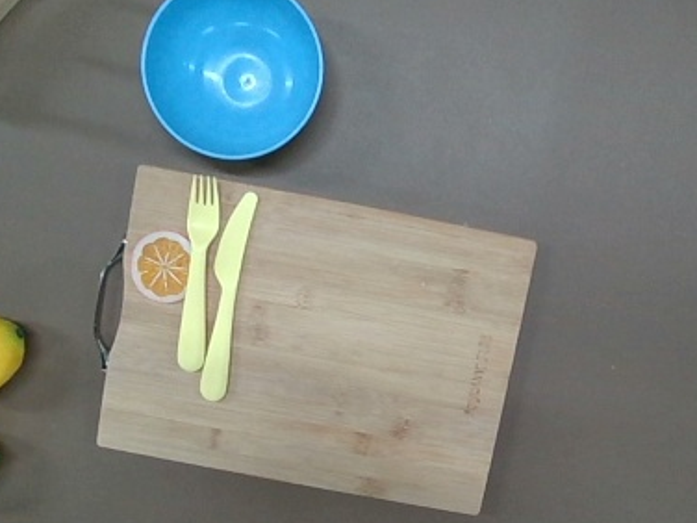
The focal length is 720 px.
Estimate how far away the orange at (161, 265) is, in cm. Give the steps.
True size ≈ 5.7 cm
Edge pixels: (161, 230), (161, 301)
Apparent size = 301 − 230 = 71 px
Depth = focal length × true size / apparent size = 720 × 5.7 / 71 = 57.8 cm
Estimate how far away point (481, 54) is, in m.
0.583
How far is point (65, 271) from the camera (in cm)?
59.6
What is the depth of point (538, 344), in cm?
60.9
